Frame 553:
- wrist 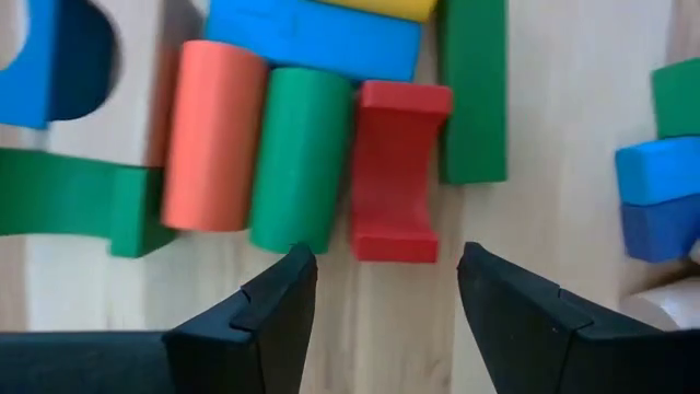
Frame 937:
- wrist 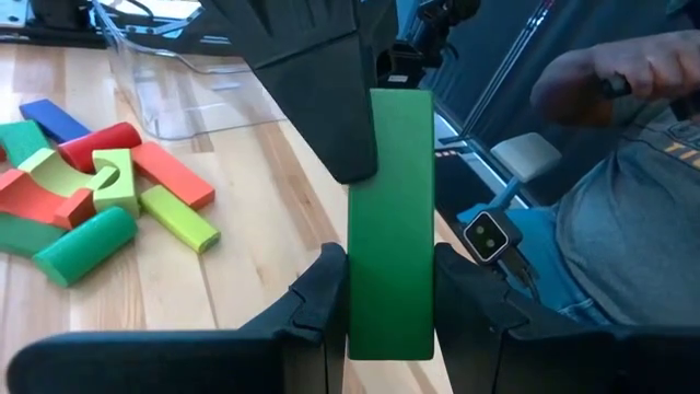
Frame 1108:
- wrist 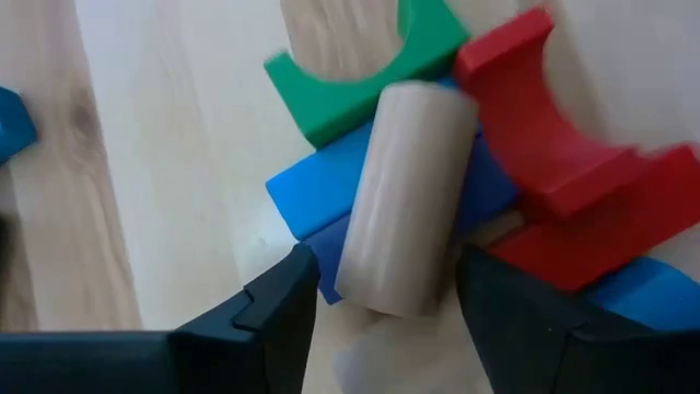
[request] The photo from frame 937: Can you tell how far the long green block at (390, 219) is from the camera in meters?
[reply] 0.096
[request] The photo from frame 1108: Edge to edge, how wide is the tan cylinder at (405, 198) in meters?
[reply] 0.028
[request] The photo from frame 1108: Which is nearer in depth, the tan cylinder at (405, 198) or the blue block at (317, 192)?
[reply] tan cylinder
